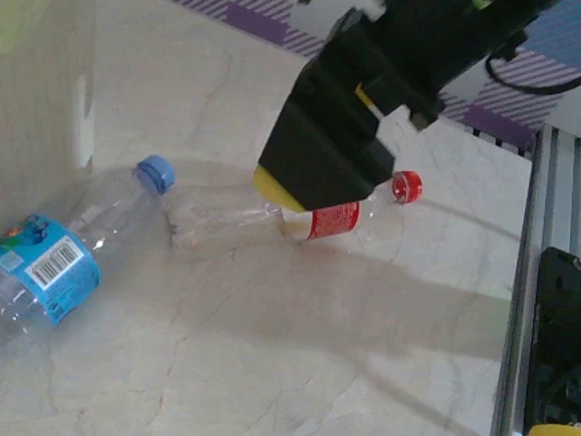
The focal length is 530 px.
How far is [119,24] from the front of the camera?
615 millimetres

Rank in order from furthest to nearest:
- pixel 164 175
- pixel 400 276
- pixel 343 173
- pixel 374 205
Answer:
pixel 374 205
pixel 400 276
pixel 164 175
pixel 343 173

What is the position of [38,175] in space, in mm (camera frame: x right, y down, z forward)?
(-180, -30, 364)

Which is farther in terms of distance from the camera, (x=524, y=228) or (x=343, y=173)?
(x=524, y=228)

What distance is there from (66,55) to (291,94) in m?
0.163

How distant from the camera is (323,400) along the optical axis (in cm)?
38.7

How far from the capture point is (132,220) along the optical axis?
1.416 ft

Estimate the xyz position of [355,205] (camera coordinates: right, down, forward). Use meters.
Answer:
(0.054, -0.010, 0.449)

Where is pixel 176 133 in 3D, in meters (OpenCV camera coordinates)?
(-0.114, -0.084, 0.527)

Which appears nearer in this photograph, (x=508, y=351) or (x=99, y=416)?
(x=99, y=416)

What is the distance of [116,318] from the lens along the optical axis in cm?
38.7

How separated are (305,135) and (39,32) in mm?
161

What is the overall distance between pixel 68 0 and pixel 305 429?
315 mm

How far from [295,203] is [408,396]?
22.0 centimetres

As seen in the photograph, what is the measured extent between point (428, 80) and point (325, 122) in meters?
0.054

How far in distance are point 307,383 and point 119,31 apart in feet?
1.487

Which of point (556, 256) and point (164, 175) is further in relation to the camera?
point (556, 256)

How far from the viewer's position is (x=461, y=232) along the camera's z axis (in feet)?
1.758

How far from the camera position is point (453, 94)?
708mm

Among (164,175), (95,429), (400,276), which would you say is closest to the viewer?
(95,429)

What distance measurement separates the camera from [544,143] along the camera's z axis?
0.665 meters

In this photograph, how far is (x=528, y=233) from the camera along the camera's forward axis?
0.560 meters

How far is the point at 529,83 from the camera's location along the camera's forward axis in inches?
26.19
